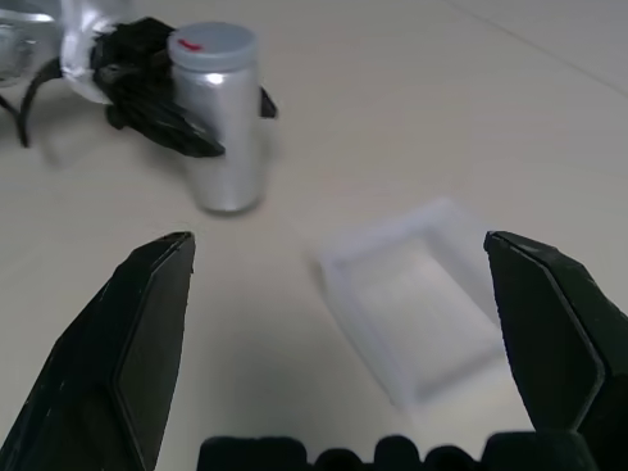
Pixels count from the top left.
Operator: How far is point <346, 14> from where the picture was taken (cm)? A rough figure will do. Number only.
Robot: 66
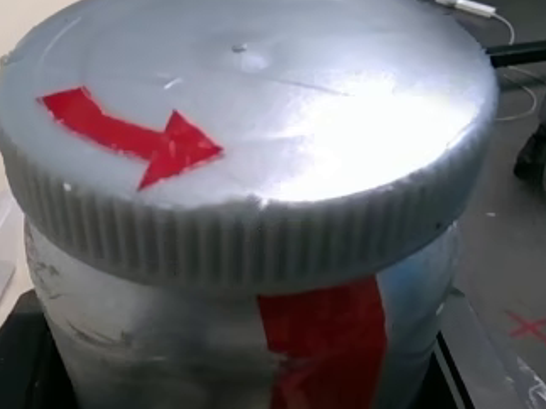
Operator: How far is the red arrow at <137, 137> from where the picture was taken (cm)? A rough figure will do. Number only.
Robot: 7
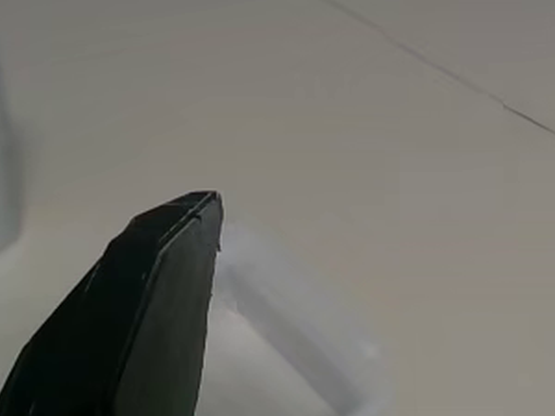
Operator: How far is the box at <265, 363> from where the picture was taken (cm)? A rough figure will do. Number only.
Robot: 37
